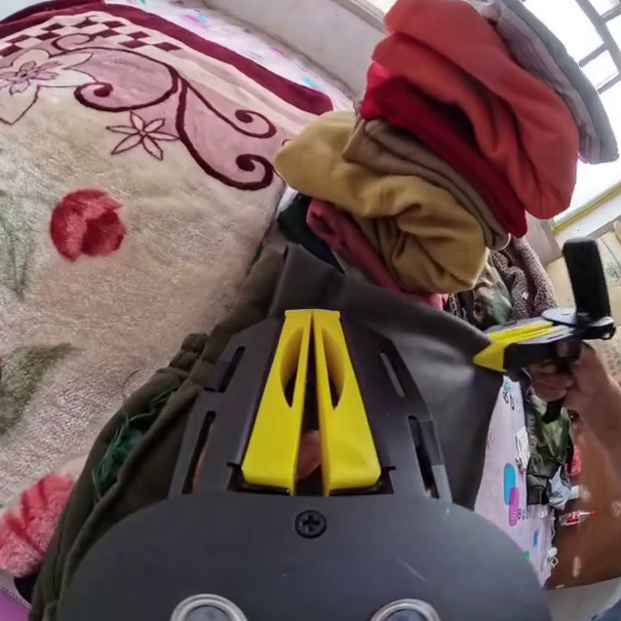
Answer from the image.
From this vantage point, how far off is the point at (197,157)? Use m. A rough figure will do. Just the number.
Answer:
0.37
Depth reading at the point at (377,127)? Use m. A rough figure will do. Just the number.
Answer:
0.27
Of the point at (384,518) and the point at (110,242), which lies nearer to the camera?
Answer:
point at (384,518)
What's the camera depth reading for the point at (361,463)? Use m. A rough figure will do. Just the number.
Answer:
0.06
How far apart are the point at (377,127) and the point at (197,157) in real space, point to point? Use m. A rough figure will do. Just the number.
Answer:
0.27
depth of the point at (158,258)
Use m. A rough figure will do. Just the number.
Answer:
0.27
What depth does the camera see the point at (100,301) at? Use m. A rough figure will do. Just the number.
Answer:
0.22
